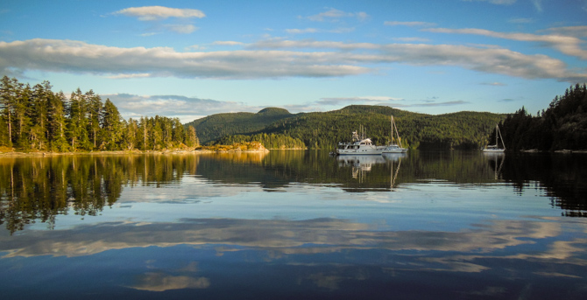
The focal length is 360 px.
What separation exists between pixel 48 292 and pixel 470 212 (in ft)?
51.1

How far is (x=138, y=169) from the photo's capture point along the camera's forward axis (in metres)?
45.7

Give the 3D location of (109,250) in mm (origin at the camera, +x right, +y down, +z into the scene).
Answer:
(-5161, 2820, 10109)

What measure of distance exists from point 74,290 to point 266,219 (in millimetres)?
7764

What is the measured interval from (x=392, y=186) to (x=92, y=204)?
19.5 metres

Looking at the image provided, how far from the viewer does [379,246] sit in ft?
34.0

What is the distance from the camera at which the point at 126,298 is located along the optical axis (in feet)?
23.0

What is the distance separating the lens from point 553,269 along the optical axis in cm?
841

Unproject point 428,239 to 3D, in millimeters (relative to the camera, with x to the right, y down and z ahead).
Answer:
(4210, 2779, 11234)

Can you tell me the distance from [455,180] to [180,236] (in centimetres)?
2692

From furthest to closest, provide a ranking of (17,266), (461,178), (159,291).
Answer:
(461,178)
(17,266)
(159,291)

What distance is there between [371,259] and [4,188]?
25.6 metres

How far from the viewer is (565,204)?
18594 mm

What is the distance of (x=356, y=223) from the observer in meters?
13.7

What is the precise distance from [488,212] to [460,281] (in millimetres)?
10192

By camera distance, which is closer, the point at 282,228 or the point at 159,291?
the point at 159,291

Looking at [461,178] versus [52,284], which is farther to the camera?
[461,178]

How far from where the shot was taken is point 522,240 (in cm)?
1131

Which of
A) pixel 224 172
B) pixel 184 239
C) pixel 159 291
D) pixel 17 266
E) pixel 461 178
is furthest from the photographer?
pixel 224 172

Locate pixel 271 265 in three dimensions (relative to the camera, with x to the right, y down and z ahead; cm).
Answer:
(-54, 280, 875)

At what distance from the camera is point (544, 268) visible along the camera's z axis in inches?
334

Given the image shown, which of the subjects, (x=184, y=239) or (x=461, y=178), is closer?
(x=184, y=239)

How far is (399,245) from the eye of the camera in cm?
1047
